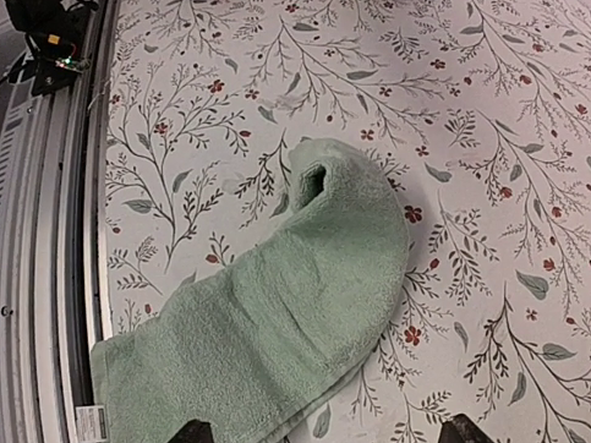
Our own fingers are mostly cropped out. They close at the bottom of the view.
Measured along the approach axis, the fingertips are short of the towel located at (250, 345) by 6.9 inches.
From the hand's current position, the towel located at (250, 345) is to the left.
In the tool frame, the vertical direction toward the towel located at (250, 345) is down.
